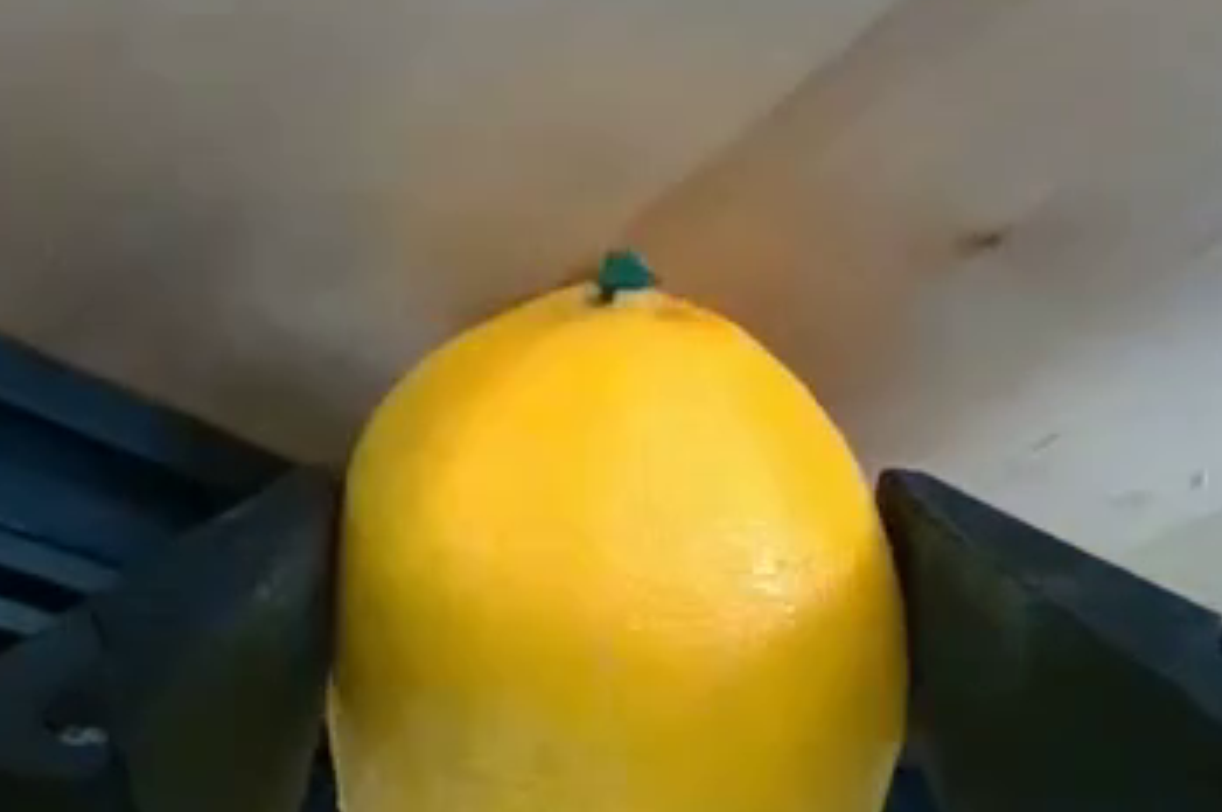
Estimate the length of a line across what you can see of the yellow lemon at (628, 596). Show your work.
Actual size ≈ 4.6 cm
Edges: (341, 596), (898, 596)
Apparent size = 898 − 341 = 557 px
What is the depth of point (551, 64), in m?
0.102
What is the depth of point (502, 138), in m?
0.108
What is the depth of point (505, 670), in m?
0.086
